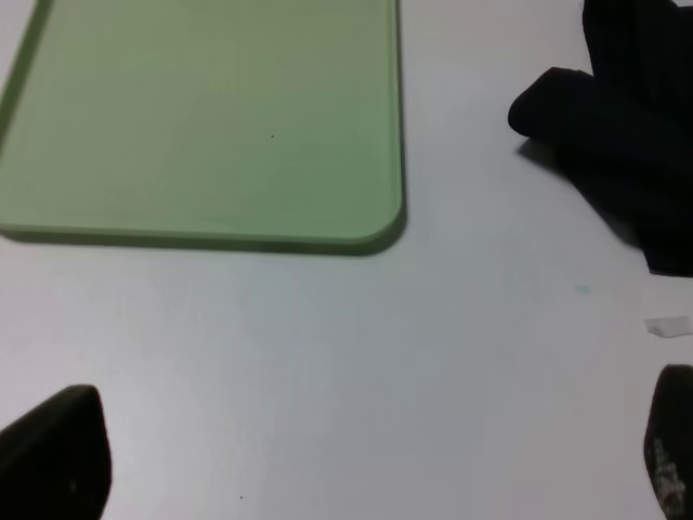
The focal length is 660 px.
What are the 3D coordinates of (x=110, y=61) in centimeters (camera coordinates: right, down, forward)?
(-16.7, -13.9, 47.2)

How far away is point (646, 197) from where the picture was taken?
1.333ft

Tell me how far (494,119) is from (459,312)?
0.156m

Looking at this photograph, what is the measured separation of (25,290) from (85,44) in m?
0.197

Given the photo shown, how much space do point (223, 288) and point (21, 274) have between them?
118 millimetres

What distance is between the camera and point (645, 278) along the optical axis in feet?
1.336

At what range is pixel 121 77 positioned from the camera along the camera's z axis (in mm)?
465

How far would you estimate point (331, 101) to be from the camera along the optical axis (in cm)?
46.3

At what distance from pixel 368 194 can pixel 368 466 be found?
0.170 m

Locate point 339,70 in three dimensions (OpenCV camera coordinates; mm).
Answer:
(-4, -134, 478)

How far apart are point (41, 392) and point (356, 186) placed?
21.8cm

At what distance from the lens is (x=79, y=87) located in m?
0.459

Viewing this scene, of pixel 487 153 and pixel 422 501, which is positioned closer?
pixel 422 501

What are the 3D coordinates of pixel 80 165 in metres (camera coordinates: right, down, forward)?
(-0.170, -0.058, 0.426)

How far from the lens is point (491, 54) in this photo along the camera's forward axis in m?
0.501

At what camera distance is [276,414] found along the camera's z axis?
35.3cm

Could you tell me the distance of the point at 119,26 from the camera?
49.0 cm

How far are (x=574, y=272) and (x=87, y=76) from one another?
353 millimetres

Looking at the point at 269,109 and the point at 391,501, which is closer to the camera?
the point at 391,501

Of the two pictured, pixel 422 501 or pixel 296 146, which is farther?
pixel 296 146

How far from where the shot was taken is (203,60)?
1.564 feet
